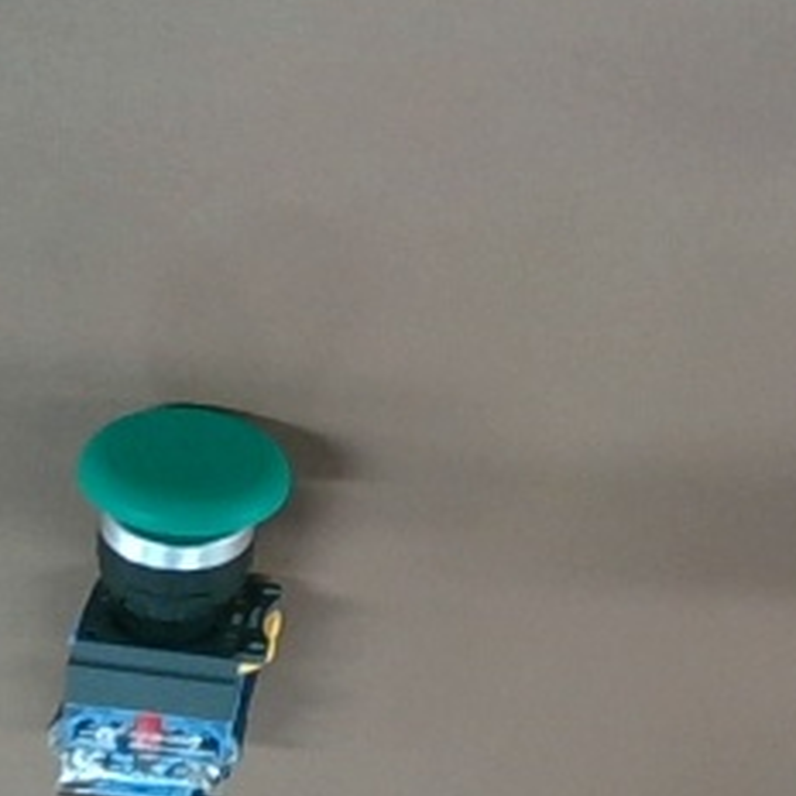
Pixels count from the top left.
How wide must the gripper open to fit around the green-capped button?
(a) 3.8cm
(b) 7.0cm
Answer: a
